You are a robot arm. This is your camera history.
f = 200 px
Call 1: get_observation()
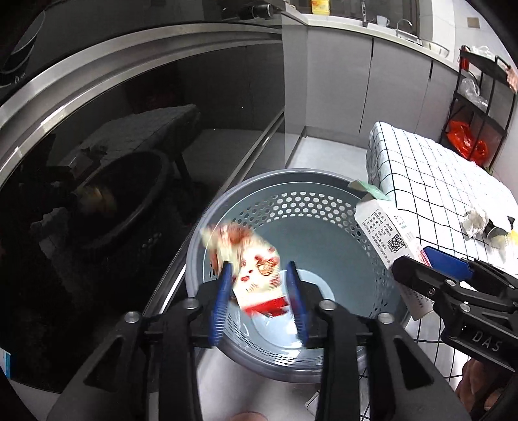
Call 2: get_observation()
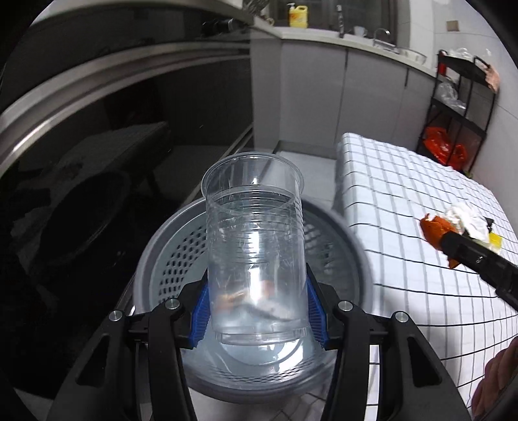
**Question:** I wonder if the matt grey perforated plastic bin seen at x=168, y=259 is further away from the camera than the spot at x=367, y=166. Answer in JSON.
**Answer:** {"estimate": false}

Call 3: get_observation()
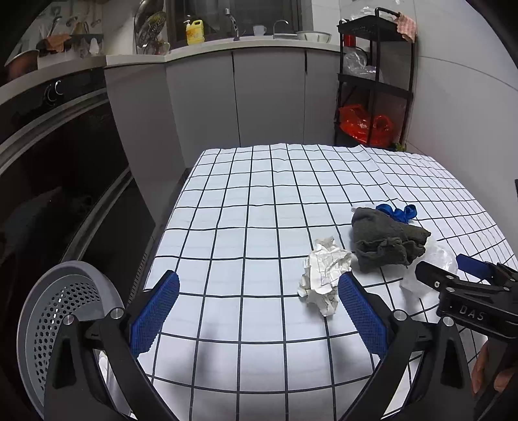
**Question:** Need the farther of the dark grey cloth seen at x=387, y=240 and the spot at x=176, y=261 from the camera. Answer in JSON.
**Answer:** {"estimate": "spot at x=176, y=261"}

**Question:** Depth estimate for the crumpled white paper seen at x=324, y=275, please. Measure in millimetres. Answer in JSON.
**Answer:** {"estimate_mm": 136}

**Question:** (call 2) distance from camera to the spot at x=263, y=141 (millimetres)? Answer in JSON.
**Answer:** {"estimate_mm": 859}

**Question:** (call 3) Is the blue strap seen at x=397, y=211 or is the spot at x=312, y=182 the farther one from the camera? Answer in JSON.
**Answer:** {"estimate": "spot at x=312, y=182"}

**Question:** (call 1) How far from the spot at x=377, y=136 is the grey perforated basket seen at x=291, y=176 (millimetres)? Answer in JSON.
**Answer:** {"estimate_mm": 320}

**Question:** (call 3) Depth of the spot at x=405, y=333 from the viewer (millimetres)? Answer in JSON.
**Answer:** {"estimate_mm": 51}

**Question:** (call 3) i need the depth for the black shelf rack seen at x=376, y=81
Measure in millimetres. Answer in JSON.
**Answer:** {"estimate_mm": 491}

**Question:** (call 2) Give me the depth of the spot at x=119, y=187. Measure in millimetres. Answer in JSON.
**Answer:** {"estimate_mm": 217}

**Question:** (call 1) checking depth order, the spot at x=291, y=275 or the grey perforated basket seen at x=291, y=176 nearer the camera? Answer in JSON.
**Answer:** {"estimate": "spot at x=291, y=275"}

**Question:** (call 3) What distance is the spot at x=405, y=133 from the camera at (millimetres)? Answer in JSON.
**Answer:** {"estimate_mm": 620}

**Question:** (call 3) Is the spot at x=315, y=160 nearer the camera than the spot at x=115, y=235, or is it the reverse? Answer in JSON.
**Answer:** {"estimate": "spot at x=315, y=160"}

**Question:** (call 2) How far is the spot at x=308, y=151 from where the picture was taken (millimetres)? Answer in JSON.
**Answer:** {"estimate_mm": 1204}

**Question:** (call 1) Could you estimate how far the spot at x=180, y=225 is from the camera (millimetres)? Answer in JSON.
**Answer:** {"estimate_mm": 289}

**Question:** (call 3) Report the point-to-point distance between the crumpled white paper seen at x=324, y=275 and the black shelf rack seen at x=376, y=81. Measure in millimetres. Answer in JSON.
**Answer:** {"estimate_mm": 728}

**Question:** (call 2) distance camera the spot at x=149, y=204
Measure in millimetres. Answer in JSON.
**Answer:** {"estimate_mm": 284}

